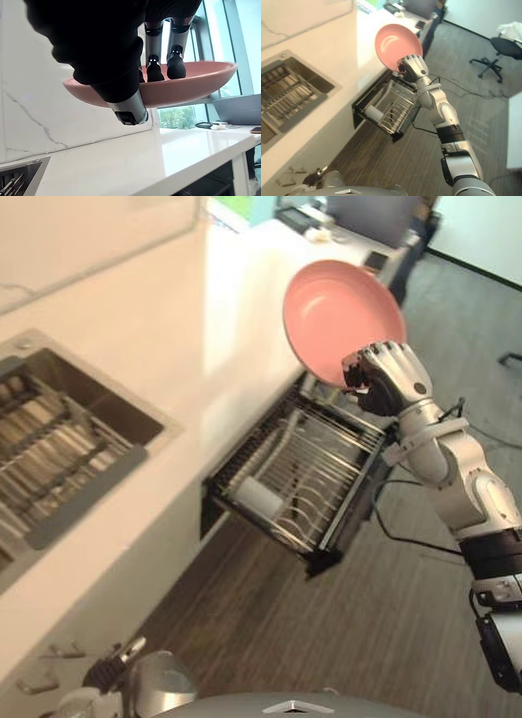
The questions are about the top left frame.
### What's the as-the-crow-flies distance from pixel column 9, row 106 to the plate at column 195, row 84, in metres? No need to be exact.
Around 0.63 m

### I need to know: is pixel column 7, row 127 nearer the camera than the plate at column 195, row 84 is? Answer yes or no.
No

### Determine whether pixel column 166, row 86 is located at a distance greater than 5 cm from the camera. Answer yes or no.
Yes

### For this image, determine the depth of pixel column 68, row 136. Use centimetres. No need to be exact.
Around 56 cm

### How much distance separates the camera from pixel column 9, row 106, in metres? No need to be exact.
Around 0.47 m

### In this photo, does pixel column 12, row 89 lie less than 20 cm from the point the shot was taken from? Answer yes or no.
No

